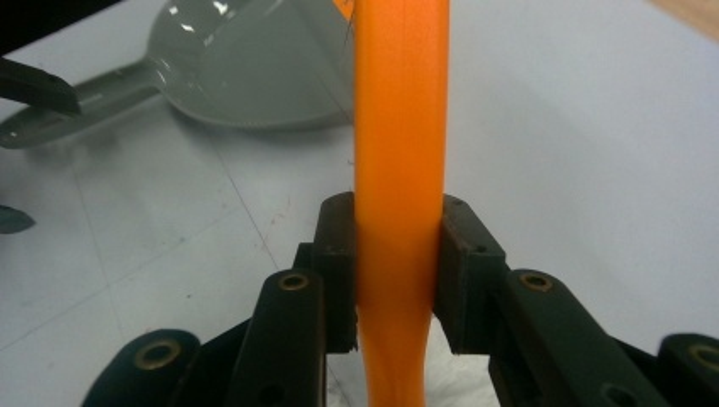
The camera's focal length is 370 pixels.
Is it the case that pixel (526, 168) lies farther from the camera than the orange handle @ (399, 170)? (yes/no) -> yes
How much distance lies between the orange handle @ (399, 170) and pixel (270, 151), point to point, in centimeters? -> roughly 16.4cm
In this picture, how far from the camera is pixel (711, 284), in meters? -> roughly 0.171m
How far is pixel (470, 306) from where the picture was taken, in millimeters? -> roughly 77mm
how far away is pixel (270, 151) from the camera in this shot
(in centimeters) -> roughly 23.5cm
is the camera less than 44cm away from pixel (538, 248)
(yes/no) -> yes
